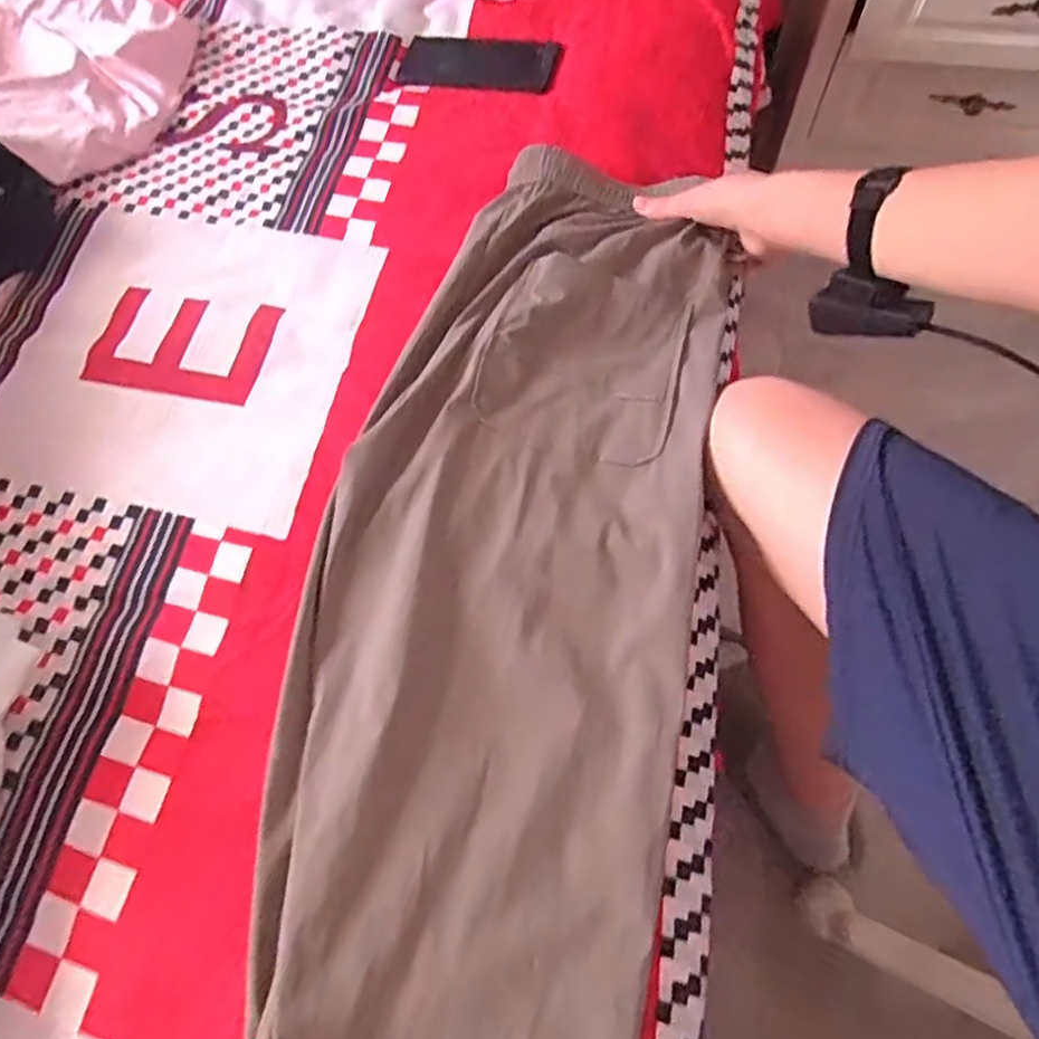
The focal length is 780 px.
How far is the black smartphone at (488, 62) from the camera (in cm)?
82.7
